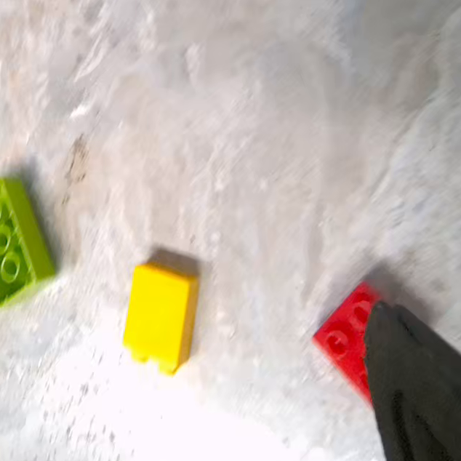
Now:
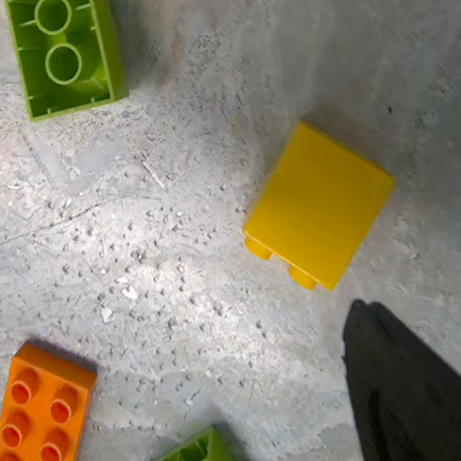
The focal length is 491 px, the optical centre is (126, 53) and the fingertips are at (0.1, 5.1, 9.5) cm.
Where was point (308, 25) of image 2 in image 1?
[139, 202]
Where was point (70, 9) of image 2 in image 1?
[9, 235]
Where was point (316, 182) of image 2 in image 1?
[150, 298]
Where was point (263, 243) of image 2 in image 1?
[139, 351]
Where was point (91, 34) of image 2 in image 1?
[20, 246]
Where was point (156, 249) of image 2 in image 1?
[93, 379]
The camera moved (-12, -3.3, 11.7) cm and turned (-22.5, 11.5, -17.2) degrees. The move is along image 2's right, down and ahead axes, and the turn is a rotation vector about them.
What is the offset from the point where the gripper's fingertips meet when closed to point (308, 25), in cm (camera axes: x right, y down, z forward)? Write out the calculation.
In image 1: (139, 202)
Lens distortion: small
Without the rotation = (139, 202) rotated by (22.5, -11.5, 17.2) degrees = (26, -10)
Shift in x = 26 - 308 = -282 px
Pixels from centre = 26 - 126 = -100 px
Depth = (focal length × move right - pixels from centre × move ahead) / shift = (491 × (-12) - (-100) × 11.7) / (-282) = (-5892 - (-1170)) / (-282) = -4722 / (-282) = 16.7 cm
Right of the camera = (x - centre x) × depth / focal length = (308 - 126) × 16.7 / 491 = 6.2 cm
Down from the camera = (y - centre y) × depth / focal length = (25 - 53) × 16.7 / 491 = -1.0 cm
Offset = (right, down, depth) - fingertips = (6.2, -1.0, 16.7) - (0.1, 5.1, 9.5) = (6.1, -6.1, 7.2) cm
Would closing now pinch that exact spot? no
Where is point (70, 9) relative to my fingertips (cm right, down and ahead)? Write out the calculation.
In image 1: (9, 235)
Lens distortion: small
Without the rotation = (9, 235) rotated by (22.5, -11.5, 17.2) degrees = (-115, -16)
Shift in x = -115 - 70 = -185 px
Pixels from centre = -115 - 126 = -241 px
Depth = (focal length × move right - pixels from centre × move ahead) / shift = (491 × (-12) - (-241) × 11.7) / (-185) = (-5892 - (-2819.7)) / (-185) = -3072.3 / (-185) = 16.6 cm
Right of the camera = (x - centre x) × depth / focal length = (70 - 126) × 16.6 / 491 = -1.9 cm
Down from the camera = (y - centre y) × depth / focal length = (9 - 53) × 16.6 / 491 = -1.5 cm
Offset = (right, down, depth) - fingertips = (-1.9, -1.5, 16.6) - (0.1, 5.1, 9.5) = (-2.0, -6.6, 7.1) cm
Would closing now pinch that exact spot? no
